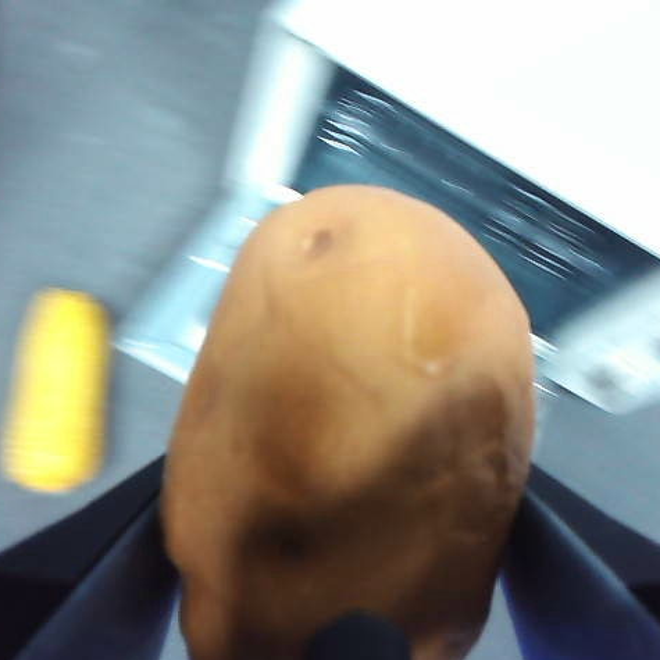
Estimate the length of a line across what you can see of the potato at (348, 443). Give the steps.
Real size ≈ 6.1 cm
Endpoints: (348, 185), (348, 612)
Size in the image = 612 - 185 = 427 px
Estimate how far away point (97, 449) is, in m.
0.42
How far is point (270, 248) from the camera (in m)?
0.09
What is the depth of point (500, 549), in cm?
9.4
